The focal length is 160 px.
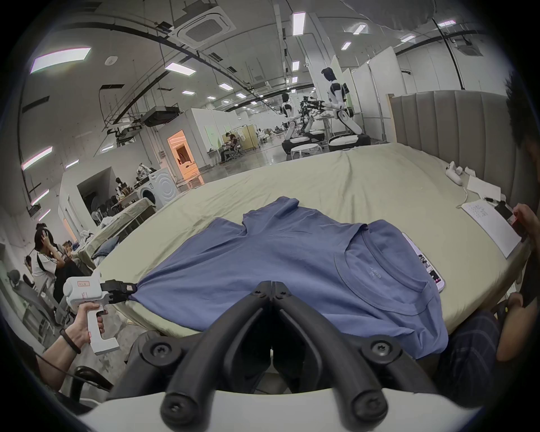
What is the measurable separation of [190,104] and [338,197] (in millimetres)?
10009

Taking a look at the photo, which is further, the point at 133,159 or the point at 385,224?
the point at 133,159

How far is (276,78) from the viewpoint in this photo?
631.8 cm

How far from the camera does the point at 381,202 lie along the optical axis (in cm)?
36.7

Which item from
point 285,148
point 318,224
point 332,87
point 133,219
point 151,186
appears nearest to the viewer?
point 318,224

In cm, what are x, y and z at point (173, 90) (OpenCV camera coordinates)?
(-513.7, -668.8, 577.0)

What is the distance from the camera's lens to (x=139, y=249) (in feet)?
1.86

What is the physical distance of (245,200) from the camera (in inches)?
25.92

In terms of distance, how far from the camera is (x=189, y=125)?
20.166 feet

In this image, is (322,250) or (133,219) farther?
(133,219)

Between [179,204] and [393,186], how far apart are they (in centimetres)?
118.8

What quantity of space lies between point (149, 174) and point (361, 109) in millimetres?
5010

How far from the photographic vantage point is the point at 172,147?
680.0cm

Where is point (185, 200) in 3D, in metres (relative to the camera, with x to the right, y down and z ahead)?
(-0.602, -0.111, 1.044)

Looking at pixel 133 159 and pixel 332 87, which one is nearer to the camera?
pixel 332 87

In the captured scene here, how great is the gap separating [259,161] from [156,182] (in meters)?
3.10

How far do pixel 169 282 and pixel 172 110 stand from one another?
823.1 cm

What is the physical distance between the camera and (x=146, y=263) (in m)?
0.45

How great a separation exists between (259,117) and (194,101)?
3.87 meters

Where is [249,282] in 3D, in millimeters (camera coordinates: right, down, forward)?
(-35, 113, 256)

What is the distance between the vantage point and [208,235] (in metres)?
0.47

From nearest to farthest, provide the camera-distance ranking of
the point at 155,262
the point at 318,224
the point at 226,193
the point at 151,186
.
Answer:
the point at 318,224 → the point at 155,262 → the point at 226,193 → the point at 151,186

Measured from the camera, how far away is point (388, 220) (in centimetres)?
30.3
